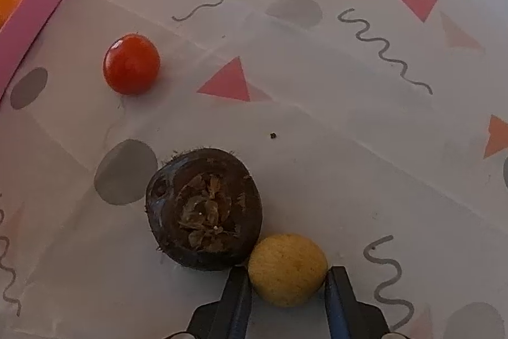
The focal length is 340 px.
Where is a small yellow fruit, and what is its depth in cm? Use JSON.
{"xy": [290, 265], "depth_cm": 10.6}
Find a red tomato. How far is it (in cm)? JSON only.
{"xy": [132, 64], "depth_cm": 13.6}
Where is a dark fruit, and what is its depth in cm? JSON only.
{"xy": [204, 210], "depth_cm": 11.0}
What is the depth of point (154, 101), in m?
0.149
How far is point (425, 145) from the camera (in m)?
0.139
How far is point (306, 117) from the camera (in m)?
0.145
